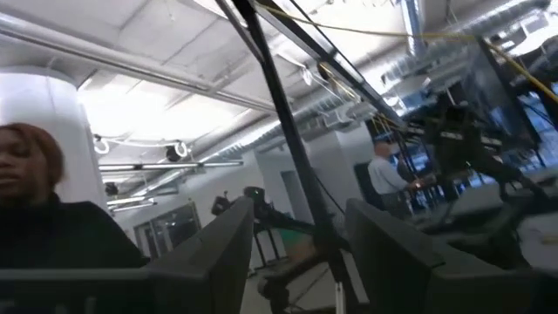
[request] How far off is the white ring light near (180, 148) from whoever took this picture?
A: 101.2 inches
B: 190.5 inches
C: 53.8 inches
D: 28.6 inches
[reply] B
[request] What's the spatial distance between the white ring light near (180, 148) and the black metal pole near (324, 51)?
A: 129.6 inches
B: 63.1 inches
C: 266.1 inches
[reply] A
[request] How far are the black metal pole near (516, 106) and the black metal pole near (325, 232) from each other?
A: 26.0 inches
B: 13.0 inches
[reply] A
